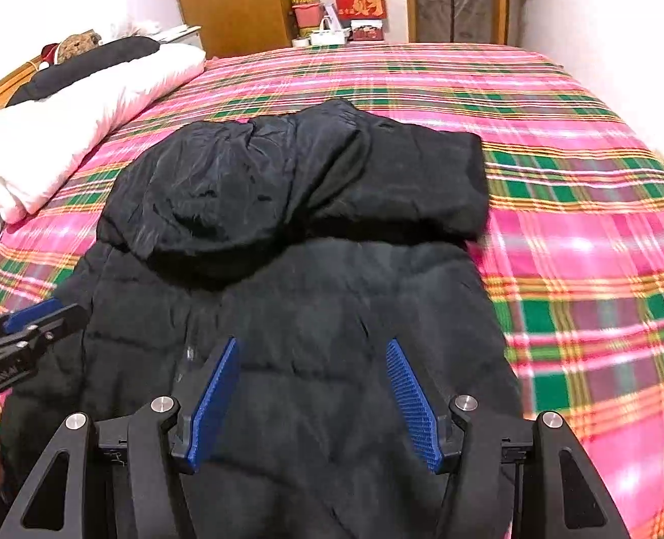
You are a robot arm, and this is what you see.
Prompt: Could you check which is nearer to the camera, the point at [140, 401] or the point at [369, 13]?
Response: The point at [140, 401] and the point at [369, 13] differ in depth, and the closer of them is the point at [140, 401].

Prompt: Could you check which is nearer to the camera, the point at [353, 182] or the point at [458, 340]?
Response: The point at [353, 182] and the point at [458, 340] differ in depth, and the closer of them is the point at [458, 340].

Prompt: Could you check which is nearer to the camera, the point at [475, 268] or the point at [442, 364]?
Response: The point at [475, 268] and the point at [442, 364] differ in depth, and the closer of them is the point at [442, 364].

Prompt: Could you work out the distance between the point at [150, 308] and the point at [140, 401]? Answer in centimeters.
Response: The 3D distance between the point at [150, 308] and the point at [140, 401] comes to 8.9 cm.

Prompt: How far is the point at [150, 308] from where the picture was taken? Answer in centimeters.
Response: The z-distance from the camera to the point at [150, 308] is 25.1 cm.

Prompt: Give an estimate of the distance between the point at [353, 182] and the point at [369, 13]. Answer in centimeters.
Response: The direct distance between the point at [353, 182] and the point at [369, 13] works out to 252.3 cm.

